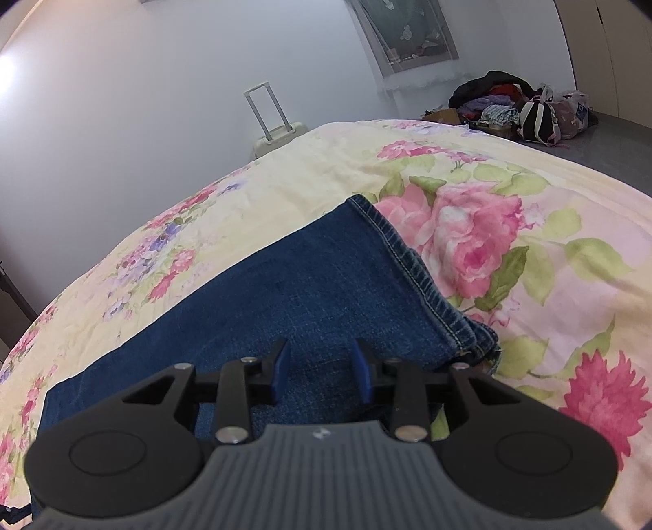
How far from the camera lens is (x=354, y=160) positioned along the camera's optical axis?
19.34 inches

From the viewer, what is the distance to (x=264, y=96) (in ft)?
5.369

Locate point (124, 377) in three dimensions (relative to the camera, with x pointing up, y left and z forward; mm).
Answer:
(-95, 182, 227)

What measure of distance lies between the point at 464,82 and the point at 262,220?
102.94 inches

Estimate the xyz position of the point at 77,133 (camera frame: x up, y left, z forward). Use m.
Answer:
(0.976, 1.699, 1.432)

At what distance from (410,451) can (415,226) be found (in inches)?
11.07

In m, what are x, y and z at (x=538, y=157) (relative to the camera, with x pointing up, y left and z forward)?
(0.183, -0.340, 0.362)

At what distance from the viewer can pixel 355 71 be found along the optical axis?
1.837m

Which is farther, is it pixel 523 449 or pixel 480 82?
pixel 480 82

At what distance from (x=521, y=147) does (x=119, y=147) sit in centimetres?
217.4

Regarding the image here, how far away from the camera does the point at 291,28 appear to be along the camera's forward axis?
5.161ft

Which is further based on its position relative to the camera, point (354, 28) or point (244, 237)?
point (354, 28)

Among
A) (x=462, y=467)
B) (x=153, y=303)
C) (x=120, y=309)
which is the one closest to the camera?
(x=462, y=467)

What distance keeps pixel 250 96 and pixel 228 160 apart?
18.41 inches

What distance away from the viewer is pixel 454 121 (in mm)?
1784

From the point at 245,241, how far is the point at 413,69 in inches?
91.91

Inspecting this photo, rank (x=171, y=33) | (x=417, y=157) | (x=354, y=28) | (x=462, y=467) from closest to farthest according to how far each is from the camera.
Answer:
1. (x=462, y=467)
2. (x=417, y=157)
3. (x=171, y=33)
4. (x=354, y=28)

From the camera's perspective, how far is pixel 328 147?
0.644m

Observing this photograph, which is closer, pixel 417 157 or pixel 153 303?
pixel 417 157

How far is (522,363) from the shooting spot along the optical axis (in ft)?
0.502

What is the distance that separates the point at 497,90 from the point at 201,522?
2.635m

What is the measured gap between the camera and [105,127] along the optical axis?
1.499 m

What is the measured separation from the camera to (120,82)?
1.397 meters
